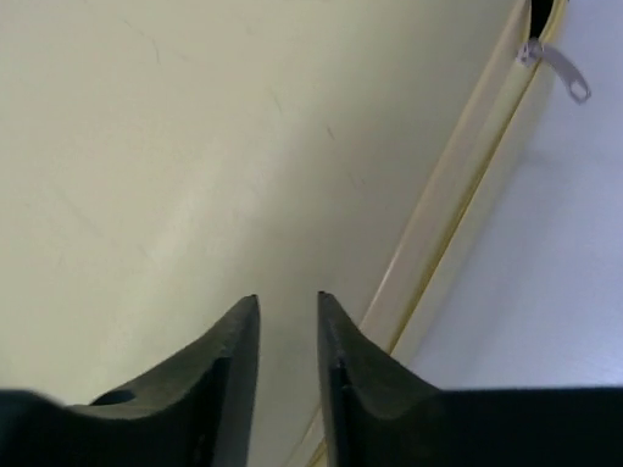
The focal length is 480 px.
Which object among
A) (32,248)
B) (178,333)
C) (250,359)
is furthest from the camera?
(32,248)

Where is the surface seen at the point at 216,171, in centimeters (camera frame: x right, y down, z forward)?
(-3.6, -2.3, 18.0)

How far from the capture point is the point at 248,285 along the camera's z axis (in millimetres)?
176

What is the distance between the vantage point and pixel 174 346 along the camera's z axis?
173mm

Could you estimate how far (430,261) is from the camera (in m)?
0.241

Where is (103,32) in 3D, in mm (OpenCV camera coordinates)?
(-106, -102, 242)

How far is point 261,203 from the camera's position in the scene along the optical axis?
176 millimetres

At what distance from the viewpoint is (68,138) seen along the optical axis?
230mm

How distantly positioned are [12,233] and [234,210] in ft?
0.424

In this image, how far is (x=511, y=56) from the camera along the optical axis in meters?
0.236

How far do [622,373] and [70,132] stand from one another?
1.126 feet

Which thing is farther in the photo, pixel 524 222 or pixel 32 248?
pixel 524 222

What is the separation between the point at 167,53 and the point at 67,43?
8.1 centimetres

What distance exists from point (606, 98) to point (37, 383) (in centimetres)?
39.8

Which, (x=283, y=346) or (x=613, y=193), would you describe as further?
(x=613, y=193)

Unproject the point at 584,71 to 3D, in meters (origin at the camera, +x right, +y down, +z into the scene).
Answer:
(0.206, -0.123, 0.366)

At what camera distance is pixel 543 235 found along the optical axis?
34.2 centimetres

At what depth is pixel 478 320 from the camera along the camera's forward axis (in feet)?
1.128

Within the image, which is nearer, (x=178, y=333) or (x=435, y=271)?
(x=178, y=333)

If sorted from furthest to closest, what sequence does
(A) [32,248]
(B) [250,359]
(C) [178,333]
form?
1. (A) [32,248]
2. (C) [178,333]
3. (B) [250,359]

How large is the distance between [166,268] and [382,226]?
89mm

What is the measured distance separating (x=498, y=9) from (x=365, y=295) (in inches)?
5.56

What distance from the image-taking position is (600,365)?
302 millimetres
